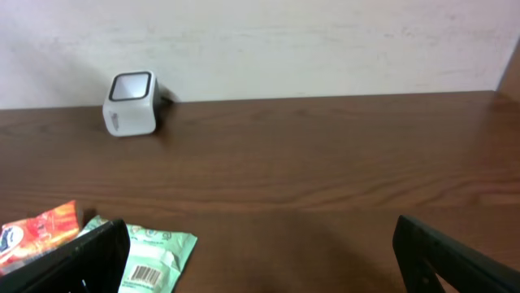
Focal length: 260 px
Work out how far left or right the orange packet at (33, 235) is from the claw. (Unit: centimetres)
Just about 23 cm left.

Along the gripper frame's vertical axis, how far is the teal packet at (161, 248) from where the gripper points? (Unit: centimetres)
Shift 13 cm down.

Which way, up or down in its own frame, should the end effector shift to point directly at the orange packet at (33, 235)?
Move the gripper down.

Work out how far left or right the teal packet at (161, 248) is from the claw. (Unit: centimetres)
Just about 9 cm left.

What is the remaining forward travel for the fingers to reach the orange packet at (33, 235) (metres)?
I'd say 0.13 m.

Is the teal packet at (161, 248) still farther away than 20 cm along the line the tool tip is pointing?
no

